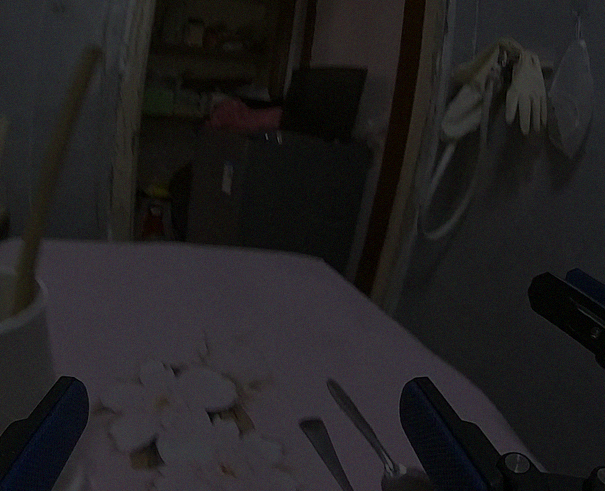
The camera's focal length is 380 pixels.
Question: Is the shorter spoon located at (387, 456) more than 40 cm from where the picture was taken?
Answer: No.

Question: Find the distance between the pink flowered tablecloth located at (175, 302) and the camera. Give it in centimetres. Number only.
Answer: 37.3

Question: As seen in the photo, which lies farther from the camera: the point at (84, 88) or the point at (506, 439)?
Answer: point at (506, 439)

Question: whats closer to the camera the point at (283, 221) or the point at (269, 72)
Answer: point at (283, 221)

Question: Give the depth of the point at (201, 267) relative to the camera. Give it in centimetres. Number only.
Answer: 45.8

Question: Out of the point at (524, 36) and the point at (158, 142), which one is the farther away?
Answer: point at (158, 142)

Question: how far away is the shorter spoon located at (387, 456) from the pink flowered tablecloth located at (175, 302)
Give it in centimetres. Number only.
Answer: 25.4

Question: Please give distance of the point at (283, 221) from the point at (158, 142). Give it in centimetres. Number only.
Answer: 101.1

